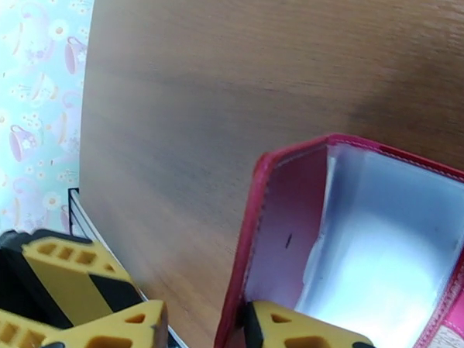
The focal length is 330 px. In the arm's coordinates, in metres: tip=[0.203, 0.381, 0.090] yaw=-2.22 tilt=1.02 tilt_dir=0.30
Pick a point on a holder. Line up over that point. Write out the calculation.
Holder: at (386, 234)
Spot straight below the gripper: (272, 287)
Offset right in the image ≈ 0.016 m
Offset up in the image ≈ 0.009 m
Image right, in the arm's axes = (cos(yaw), sin(yaw)) = (cos(-2.22), sin(-2.22)) = (-0.605, -0.797)
Image up, in the arm's axes = (-sin(yaw), cos(yaw)) = (0.797, -0.605)
Move = offset right × image right + offset up × image up = 0.016 × (-0.605, -0.797) + 0.009 × (0.797, -0.605) = (-0.003, -0.018) m
Goal = tip + move = (0.203, 0.381) + (-0.003, -0.018) = (0.200, 0.363) m
Distance to move = √((-0.003)² + (-0.018)²) = 0.018 m
Already lined up (within 0.02 m)? 0.018 < 0.02, so yes
